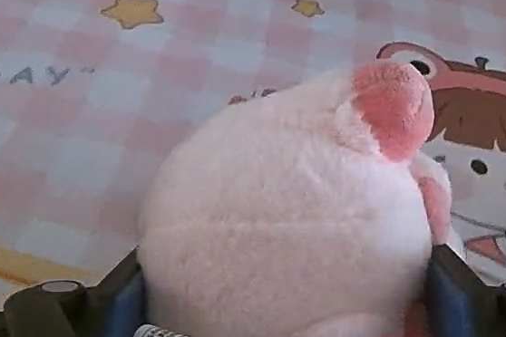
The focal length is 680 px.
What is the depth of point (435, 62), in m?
0.405
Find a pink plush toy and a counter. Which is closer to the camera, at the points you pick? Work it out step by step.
Pink plush toy: pixel (294, 238), depth: about 12.1 cm
Counter: pixel (22, 30), depth: about 34.1 cm
Compare the depths: 12.1 < 34.1
Answer: pink plush toy
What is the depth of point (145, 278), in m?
0.123
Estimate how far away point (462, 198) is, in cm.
31.4
